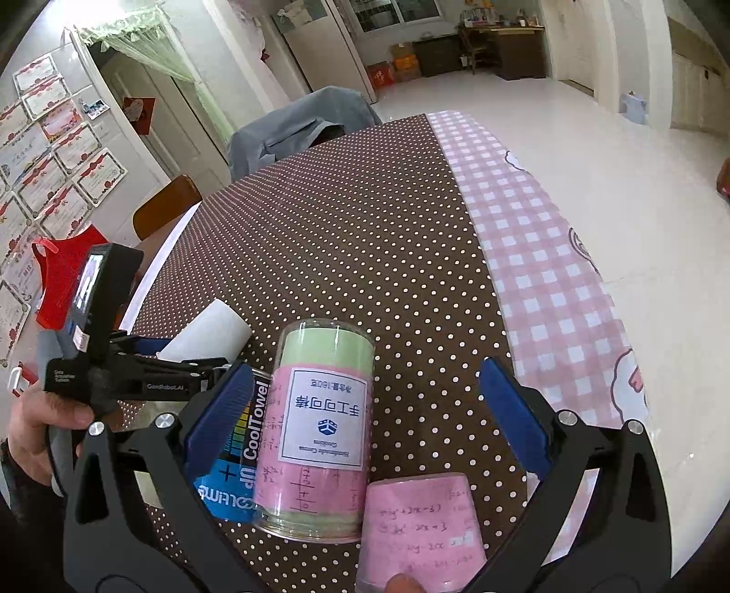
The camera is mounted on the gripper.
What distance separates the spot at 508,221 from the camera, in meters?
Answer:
About 0.248 m.
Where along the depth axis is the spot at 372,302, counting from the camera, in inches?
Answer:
9.7 in from the camera.
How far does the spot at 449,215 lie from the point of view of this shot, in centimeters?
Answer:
It's roughly 27.7 cm from the lens.
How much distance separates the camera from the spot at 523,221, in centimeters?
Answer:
I'd say 24.1 cm.
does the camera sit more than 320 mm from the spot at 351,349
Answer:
No.
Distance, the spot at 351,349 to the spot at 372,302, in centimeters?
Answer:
I'd say 8.4 cm.
